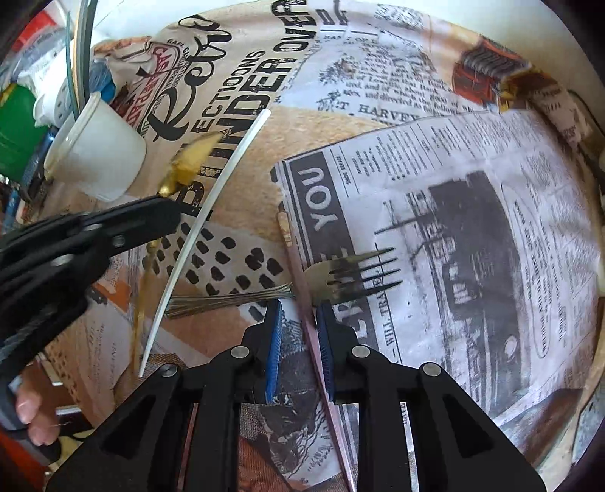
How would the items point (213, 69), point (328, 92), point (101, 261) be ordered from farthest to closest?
point (213, 69), point (328, 92), point (101, 261)

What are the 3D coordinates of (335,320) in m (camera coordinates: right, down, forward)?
(0.017, 0.031, 0.098)

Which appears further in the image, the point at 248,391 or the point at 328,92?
the point at 328,92

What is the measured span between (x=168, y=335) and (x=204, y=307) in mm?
40

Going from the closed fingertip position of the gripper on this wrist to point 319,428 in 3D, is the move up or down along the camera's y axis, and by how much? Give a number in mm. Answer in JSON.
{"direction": "down", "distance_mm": 69}

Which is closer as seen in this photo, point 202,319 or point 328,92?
point 202,319

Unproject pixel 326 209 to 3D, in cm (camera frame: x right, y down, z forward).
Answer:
(1.8, -2.4, 13.7)

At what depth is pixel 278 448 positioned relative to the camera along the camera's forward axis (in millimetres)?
109

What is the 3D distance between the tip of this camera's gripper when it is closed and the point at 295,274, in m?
0.023

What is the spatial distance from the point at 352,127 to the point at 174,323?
7.36 inches

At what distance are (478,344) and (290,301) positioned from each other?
120mm

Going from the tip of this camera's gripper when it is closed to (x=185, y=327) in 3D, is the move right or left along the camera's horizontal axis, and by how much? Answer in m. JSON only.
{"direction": "left", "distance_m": 0.076}

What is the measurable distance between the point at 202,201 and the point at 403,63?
228 millimetres

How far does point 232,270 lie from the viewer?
0.463 ft

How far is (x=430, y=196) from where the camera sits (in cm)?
12.5

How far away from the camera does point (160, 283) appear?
15.1 cm

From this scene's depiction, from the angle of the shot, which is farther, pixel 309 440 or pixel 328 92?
pixel 328 92

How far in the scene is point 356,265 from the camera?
0.127 metres

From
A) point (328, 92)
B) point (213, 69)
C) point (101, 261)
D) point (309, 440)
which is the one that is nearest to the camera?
point (101, 261)

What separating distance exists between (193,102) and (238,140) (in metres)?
0.099

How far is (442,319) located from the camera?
0.109m

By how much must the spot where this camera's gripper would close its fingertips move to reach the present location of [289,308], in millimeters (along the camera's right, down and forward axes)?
(-5, -4, 0)

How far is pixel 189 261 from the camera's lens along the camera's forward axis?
0.490ft

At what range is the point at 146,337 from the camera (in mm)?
145

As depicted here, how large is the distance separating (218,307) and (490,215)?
0.186 metres

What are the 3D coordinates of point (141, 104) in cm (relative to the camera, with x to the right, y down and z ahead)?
(-22.0, -20.6, 22.9)

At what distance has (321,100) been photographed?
159 millimetres
